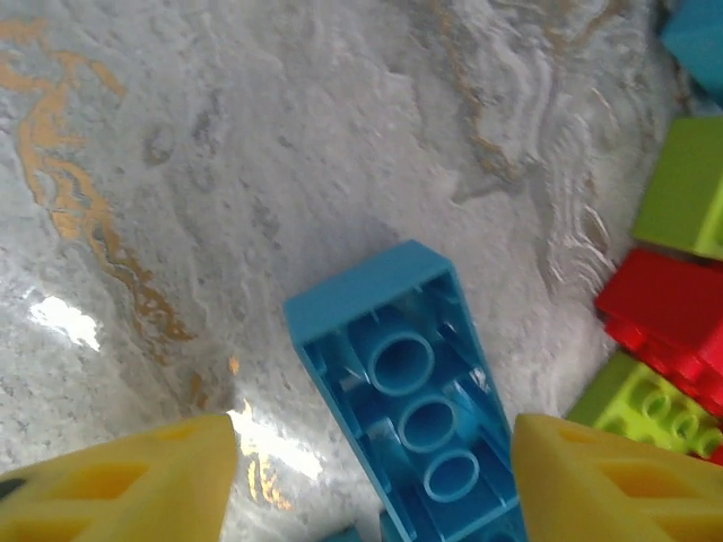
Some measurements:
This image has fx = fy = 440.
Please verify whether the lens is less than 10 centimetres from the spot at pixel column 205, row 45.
yes

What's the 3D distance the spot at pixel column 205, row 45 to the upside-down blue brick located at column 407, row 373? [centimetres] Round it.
7 centimetres

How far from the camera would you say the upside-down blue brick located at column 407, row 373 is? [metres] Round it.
0.09 metres

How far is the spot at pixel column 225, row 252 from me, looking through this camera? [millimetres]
91 millimetres

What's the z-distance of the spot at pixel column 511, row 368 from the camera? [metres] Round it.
0.12 metres

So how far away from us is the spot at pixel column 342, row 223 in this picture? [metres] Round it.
0.10 metres

